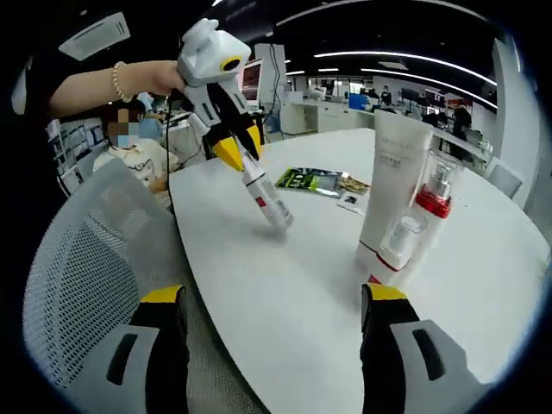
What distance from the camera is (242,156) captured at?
238mm

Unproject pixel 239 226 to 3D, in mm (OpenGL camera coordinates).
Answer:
(-58, -32, -308)

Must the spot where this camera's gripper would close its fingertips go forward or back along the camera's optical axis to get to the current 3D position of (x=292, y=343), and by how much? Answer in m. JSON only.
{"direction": "forward", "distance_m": 0.019}

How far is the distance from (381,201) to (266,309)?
0.565ft

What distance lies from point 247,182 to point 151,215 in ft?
0.624

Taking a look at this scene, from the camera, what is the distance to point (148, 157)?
0.733 meters

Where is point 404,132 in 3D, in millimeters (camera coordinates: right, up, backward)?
(119, 69, -125)

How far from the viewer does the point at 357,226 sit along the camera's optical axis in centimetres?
28.3

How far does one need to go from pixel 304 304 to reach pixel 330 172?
35.2 centimetres

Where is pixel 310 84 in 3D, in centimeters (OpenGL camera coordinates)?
(115.3, 380.4, -460.3)

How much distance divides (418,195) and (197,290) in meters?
0.277

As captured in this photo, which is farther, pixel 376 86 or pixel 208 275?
pixel 376 86

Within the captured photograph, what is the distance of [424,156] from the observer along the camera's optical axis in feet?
0.383

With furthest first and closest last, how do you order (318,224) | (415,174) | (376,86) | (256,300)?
(376,86) → (318,224) → (256,300) → (415,174)

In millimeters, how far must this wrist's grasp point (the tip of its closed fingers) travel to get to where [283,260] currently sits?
116

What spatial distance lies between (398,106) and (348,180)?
5.666m

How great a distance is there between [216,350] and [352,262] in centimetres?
20.4

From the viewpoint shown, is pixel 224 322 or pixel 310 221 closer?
pixel 224 322

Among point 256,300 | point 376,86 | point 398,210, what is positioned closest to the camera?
point 398,210

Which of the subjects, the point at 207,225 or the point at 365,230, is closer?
the point at 365,230

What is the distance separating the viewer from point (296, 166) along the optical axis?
0.500m

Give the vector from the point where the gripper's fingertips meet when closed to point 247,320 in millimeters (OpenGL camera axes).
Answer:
(-39, -69, -45)

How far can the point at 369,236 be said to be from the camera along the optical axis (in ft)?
0.643

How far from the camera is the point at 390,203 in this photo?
0.160m

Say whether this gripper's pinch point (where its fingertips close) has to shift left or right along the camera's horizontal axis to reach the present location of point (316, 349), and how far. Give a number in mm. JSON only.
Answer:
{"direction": "right", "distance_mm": 32}

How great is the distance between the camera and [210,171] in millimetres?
526

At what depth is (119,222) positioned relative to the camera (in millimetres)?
193
